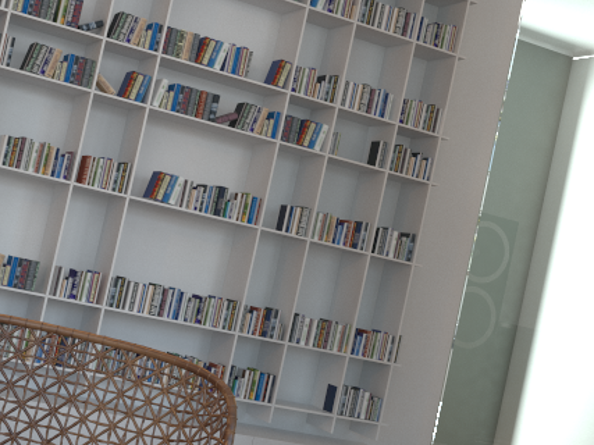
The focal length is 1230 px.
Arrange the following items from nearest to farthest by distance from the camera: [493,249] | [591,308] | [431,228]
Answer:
[591,308] < [493,249] < [431,228]

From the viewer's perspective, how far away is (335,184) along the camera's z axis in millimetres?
4913

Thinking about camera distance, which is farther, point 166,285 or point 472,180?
point 472,180

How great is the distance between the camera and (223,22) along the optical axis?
185 inches

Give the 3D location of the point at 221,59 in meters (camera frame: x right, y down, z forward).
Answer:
(-0.27, -0.59, 4.47)

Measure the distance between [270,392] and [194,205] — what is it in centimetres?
77

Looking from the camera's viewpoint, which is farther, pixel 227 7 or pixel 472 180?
pixel 472 180

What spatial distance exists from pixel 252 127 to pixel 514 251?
7.23 feet

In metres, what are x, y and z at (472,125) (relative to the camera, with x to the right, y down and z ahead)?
(0.73, -0.40, 5.17)

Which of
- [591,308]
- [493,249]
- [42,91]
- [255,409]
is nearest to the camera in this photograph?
[591,308]

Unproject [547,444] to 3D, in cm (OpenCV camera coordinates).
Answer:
(45, 40, 222)

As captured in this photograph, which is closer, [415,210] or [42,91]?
[42,91]

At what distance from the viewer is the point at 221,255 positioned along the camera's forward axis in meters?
4.72

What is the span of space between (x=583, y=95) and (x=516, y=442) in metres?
0.67

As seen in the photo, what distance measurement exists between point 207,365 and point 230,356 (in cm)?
21

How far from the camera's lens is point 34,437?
4.09 metres

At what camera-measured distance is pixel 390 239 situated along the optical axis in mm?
4783

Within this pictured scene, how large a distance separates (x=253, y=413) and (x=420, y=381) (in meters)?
0.79

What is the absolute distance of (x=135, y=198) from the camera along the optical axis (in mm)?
4341

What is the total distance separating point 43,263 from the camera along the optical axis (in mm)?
4344

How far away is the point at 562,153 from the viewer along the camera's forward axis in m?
2.37

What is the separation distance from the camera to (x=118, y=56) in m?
4.53

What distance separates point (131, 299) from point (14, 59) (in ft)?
3.12
